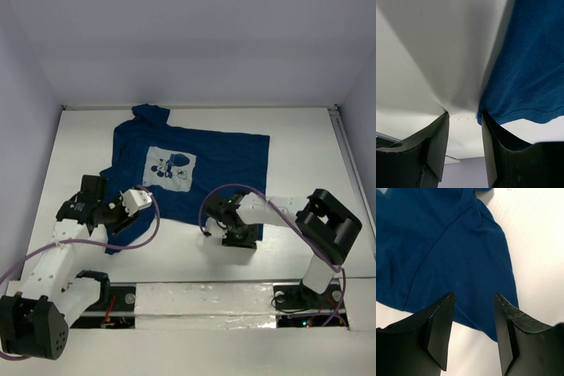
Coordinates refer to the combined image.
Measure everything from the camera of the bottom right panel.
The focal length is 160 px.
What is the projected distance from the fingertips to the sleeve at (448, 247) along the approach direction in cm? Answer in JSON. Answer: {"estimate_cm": 8.3}
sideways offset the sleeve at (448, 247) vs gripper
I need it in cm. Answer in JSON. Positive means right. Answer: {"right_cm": -3.3}
